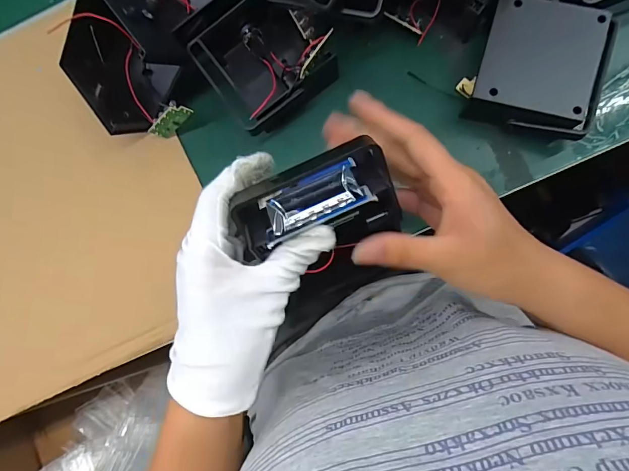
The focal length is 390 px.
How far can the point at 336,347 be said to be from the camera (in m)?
0.35

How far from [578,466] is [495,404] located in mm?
39

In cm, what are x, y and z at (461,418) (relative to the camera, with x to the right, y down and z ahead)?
(7.3, 9.1, 19.5)

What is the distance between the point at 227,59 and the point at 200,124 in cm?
6.4

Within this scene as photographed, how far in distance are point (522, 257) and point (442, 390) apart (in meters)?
0.09

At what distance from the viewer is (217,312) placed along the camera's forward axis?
210 millimetres

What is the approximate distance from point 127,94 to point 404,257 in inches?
10.96

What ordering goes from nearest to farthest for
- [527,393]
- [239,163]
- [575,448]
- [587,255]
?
1. [575,448]
2. [527,393]
3. [239,163]
4. [587,255]

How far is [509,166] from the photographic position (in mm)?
324

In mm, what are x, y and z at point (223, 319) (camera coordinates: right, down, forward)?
(-49, 46, 212)

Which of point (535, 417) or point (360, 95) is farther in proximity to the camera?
point (360, 95)

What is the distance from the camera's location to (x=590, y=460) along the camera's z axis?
0.16 meters

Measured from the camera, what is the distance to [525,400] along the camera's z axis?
0.19 meters

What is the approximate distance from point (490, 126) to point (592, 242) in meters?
0.87

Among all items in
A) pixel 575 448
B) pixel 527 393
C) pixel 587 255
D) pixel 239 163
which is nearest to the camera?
pixel 575 448

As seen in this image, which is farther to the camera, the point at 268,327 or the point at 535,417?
the point at 268,327

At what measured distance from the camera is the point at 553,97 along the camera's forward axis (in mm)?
293

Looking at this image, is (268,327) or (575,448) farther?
(268,327)

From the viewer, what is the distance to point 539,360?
212mm

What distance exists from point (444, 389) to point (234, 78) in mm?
308

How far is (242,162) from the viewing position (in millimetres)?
229

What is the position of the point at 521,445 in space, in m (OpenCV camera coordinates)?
(0.093, 0.094, 0.176)

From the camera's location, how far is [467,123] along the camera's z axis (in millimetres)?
329
